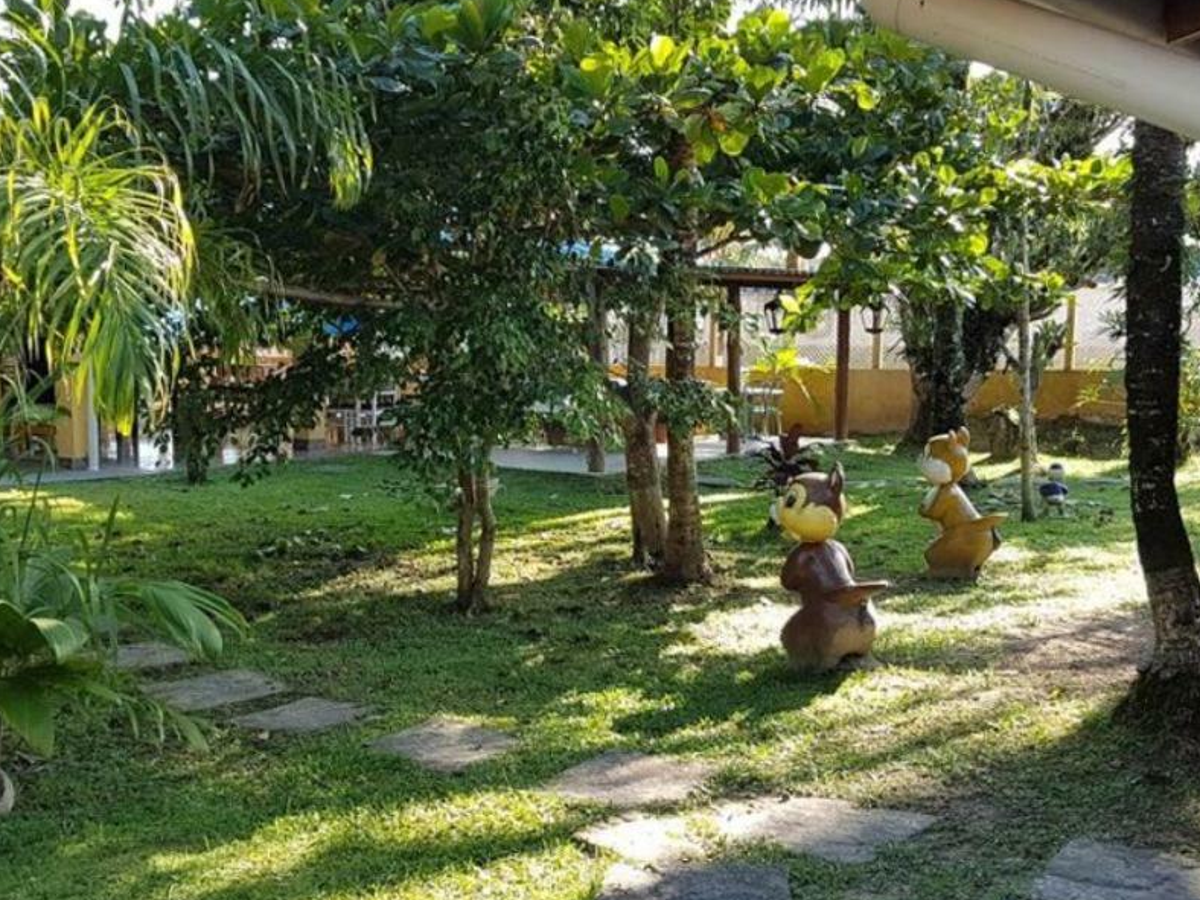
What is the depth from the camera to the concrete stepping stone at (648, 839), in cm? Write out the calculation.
Opposite edges: (577, 840), (704, 843)
Actual size across the line of sight ≈ 37.1 cm
Size in pixels = √((704 − 577)² + (843 − 840)²) = 127 px
Focal length ≈ 1230 px
Distance = focal length × actual size / size in pixels = 1230 × 37.1 / 127 = 359.3 cm
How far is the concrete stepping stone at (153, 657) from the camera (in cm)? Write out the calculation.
Opposite edges: (115, 657), (191, 657)
Actual size across the line of sight ≈ 35.8 cm
Size in pixels = 191 − 115 = 76 px
Distance = focal length × actual size / size in pixels = 1230 × 35.8 / 76 = 579.4 cm
